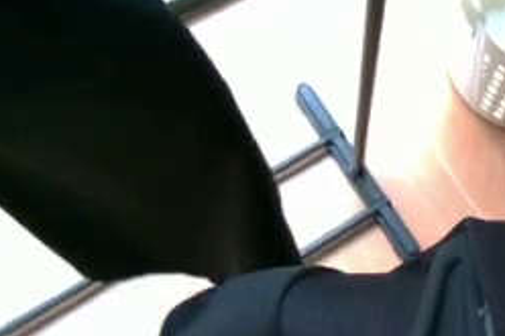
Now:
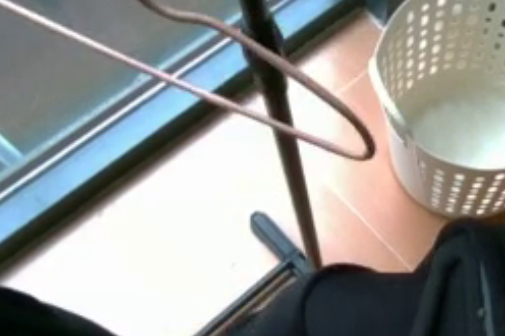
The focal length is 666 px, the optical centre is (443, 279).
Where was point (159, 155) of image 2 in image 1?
[213, 5]
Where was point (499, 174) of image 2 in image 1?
out of view
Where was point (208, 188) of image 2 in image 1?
[258, 48]
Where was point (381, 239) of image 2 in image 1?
[424, 133]
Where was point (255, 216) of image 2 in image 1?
[302, 87]
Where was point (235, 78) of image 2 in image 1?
out of view
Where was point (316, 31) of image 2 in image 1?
out of view
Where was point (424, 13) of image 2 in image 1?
out of view
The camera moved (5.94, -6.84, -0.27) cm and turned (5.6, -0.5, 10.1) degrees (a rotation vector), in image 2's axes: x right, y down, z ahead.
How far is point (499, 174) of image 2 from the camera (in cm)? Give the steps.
In image 1: out of view, so can't triangulate
Depth ≈ 108.6 cm
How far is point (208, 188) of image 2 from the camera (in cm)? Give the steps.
In image 1: (258, 48)
Lens distortion: small
Corrected for the turn = (258, 48) rotated by (-5.6, 0.5, -10.1) degrees = (238, 153)
Parallax in y = 153 − 188 = -35 px
Pixels from centre = 153 − 279 = -126 px
Depth = (focal length × move down − pixels from centre × move ahead) ÷ parallax = (666 × (-6.84) − (-126) × (-0.27)) ÷ (-35) = (-4555.44 − 34.02) ÷ (-35) = -4589.46 ÷ (-35) = 131.1 cm
